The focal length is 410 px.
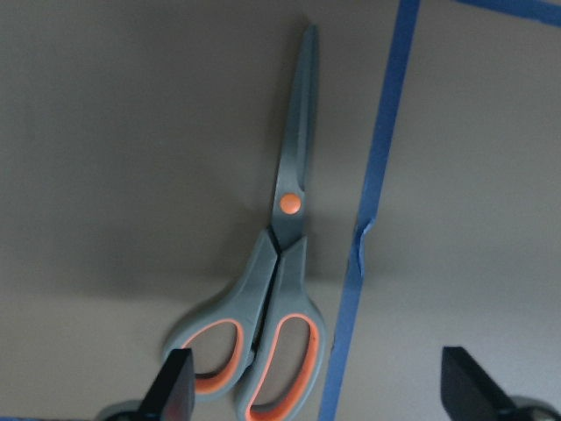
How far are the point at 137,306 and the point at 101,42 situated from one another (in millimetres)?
123

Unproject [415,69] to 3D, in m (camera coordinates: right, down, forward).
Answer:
(0.064, -0.068, 0.196)

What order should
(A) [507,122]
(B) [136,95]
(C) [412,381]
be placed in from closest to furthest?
1. (B) [136,95]
2. (A) [507,122]
3. (C) [412,381]

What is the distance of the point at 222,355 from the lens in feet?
0.69

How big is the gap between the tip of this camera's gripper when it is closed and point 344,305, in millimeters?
60

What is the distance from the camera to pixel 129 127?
184 millimetres

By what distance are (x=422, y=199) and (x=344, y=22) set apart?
0.312 feet

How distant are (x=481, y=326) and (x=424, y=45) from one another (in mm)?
157

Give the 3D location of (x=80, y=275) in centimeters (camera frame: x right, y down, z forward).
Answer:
(-9.8, 3.2, 19.4)

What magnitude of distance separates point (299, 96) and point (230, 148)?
0.04m

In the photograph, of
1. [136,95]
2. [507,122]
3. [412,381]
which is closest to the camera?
[136,95]

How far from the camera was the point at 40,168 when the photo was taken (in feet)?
0.60

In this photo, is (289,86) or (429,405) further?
(429,405)

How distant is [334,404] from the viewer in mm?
228

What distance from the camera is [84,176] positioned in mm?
185

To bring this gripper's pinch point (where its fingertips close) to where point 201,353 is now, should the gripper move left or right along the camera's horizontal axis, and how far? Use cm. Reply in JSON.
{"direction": "left", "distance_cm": 5.5}

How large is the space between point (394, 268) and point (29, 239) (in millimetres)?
180

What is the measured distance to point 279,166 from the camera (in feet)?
0.65

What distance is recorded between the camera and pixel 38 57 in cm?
17.3

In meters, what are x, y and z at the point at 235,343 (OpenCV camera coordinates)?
(-0.026, 0.070, 0.212)

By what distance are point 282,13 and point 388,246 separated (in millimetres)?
125

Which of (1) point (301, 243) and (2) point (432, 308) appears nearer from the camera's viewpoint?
(1) point (301, 243)

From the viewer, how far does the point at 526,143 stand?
8.32 inches

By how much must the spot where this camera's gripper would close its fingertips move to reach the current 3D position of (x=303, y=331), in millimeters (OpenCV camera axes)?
(-1, 6, 56)

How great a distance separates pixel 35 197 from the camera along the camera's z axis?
0.18 meters

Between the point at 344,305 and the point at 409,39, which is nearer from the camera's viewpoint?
the point at 409,39

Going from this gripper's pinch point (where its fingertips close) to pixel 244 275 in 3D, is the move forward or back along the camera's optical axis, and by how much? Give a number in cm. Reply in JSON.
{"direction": "forward", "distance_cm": 4.0}
